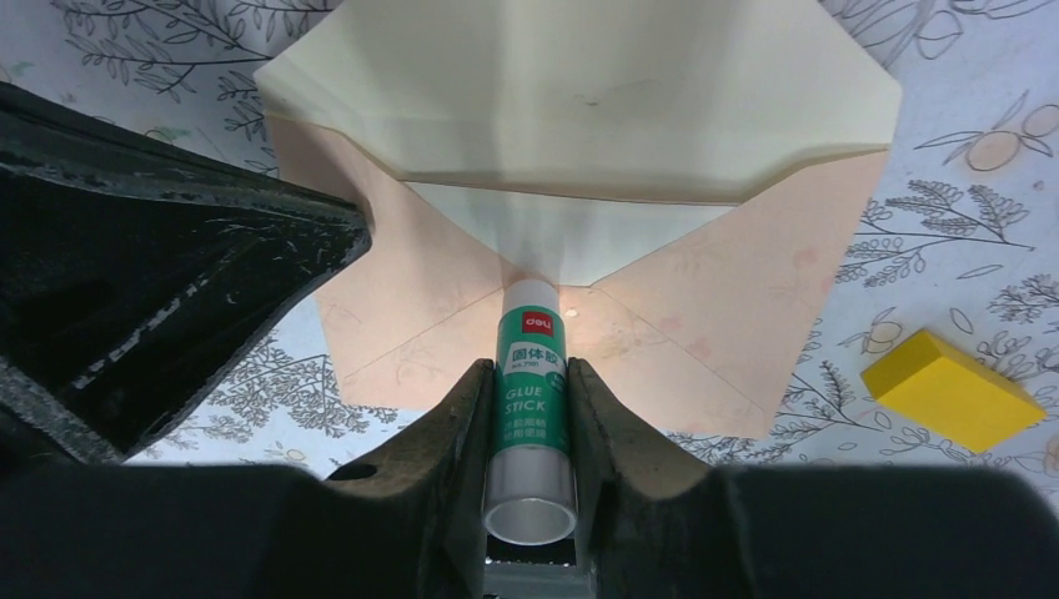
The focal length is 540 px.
Is it the glue stick or the yellow block that's farther from the camera? Answer in a sentence. Looking at the glue stick and the yellow block, the one further back is the yellow block.
Jaw opening for the yellow block? Answer in a sentence. From the image, the width of the yellow block is estimated at 28 millimeters.
How far from the camera would you say the envelope is? Answer in a sentence. The envelope sits 171 millimeters from the camera.
